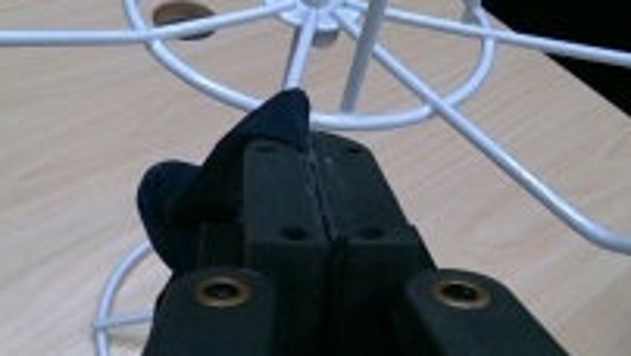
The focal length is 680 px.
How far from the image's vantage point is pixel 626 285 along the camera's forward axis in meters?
0.428

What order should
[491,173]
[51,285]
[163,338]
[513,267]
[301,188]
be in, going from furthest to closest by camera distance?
[491,173] → [513,267] → [51,285] → [301,188] → [163,338]

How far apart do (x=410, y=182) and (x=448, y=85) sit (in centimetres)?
11.4

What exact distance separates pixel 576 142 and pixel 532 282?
0.147 metres

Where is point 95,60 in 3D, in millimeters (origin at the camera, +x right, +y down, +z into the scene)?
(-150, -80, 450)

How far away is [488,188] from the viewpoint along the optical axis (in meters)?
0.456

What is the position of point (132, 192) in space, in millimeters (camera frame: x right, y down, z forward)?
(-106, 8, 385)

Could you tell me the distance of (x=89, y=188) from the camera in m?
0.378

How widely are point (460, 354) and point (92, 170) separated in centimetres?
35.2

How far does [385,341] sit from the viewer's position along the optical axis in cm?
8.7

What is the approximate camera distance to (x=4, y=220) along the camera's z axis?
1.152ft

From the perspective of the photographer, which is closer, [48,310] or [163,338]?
[163,338]

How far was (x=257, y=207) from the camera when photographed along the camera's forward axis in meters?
0.092

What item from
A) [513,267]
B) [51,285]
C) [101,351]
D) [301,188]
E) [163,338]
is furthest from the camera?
[513,267]

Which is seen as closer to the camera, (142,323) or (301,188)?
(301,188)

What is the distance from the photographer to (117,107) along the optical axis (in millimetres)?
427

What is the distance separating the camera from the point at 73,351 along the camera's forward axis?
314mm

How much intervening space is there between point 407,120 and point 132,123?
0.965ft

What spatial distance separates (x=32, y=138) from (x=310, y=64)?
0.205 metres

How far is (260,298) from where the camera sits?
0.244ft

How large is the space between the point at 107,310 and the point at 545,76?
15.58 inches

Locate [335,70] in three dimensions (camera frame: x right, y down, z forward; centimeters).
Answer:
(1.4, -7.9, 50.1)

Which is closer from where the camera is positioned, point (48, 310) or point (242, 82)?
point (48, 310)
